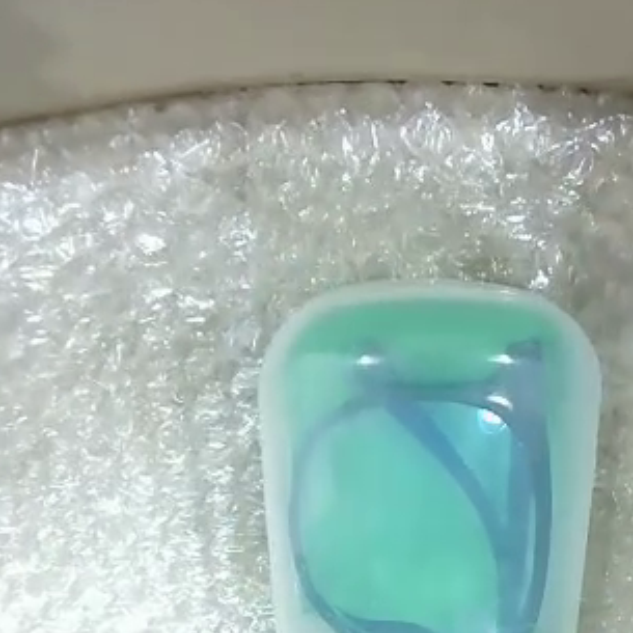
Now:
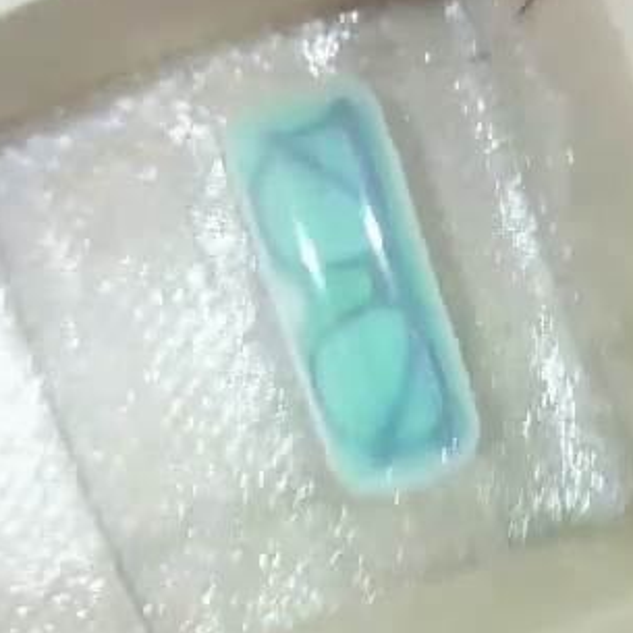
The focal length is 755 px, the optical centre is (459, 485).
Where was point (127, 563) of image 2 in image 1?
out of view
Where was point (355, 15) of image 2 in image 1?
[609, 132]
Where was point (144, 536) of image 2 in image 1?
out of view
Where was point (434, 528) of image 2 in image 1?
out of view
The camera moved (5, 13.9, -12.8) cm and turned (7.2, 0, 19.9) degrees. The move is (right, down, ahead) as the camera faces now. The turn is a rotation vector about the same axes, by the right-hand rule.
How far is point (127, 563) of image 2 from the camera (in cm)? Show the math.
Match in image 1: out of view, so can't triangulate
Estimated depth ≈ 29.8 cm
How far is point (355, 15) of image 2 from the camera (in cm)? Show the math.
Match in image 1: (609, 132)
Lens distortion: too large to triangulate
Estimated depth ≈ 27.3 cm
